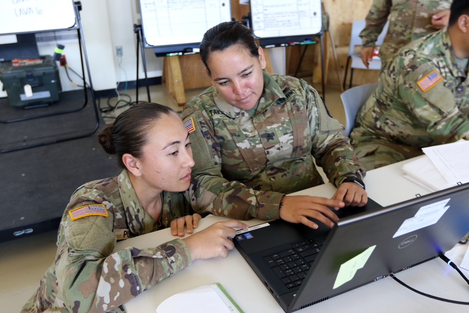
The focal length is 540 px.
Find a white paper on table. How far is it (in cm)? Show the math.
Location: (425, 174)
Edge pixels: (405, 164), (449, 187)
Span in pixels = √((449 − 405)² + (187 − 164)²) = 50 px
Physical span ≈ 13.7 cm
Distance = focal length × physical span / span in pixels = 540 × 13.7 / 50 = 148.0 cm
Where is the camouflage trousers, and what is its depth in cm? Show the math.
Location: (382, 153)
Edge pixels: (355, 153), (422, 152)
Span in pixels = √((422 − 355)² + (153 − 152)²) = 67 px
Physical span ≈ 24.6 cm
Distance = focal length × physical span / span in pixels = 540 × 24.6 / 67 = 198.3 cm
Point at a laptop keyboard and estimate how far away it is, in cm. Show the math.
Location: (294, 262)
Edge pixels: (277, 275), (322, 240)
Span in pixels = √((322 − 277)² + (275 − 240)²) = 57 px
Physical span ≈ 12.7 cm
Distance = focal length × physical span / span in pixels = 540 × 12.7 / 57 = 120.3 cm
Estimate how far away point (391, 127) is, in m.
2.002
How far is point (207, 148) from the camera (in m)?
1.521
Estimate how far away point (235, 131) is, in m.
1.577
